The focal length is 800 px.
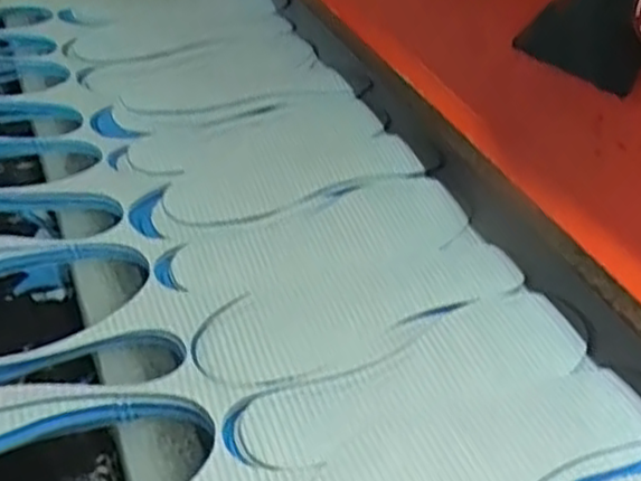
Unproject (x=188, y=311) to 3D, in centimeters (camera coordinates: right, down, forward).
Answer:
(-9.5, 5.1, 57.2)

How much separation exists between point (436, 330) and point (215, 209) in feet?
0.705

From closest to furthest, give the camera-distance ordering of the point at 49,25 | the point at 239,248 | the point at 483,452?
the point at 483,452
the point at 239,248
the point at 49,25

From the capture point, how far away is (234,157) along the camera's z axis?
701 mm

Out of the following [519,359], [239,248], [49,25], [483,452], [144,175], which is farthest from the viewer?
[49,25]

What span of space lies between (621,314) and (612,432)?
0.246ft

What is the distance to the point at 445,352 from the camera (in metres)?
0.556

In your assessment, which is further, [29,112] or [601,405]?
[29,112]

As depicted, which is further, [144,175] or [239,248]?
[144,175]

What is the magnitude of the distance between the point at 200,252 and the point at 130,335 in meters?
0.101

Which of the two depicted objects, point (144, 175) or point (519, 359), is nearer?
point (519, 359)

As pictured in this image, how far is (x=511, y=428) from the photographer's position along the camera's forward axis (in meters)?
0.507

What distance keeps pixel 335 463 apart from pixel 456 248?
9.38 inches

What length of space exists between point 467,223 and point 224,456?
1.042 ft

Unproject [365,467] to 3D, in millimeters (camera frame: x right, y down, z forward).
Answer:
(27, 136, 478)

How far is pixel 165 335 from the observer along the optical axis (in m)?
0.556

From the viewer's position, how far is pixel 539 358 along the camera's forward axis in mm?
554

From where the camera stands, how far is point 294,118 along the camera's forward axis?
0.757 metres

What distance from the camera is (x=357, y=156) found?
0.716 metres

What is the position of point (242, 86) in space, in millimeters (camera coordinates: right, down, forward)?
(-75, -148, 766)

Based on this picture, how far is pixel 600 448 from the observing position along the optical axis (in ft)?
1.618

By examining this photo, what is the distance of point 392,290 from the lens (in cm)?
59.8

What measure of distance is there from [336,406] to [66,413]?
16.6 centimetres
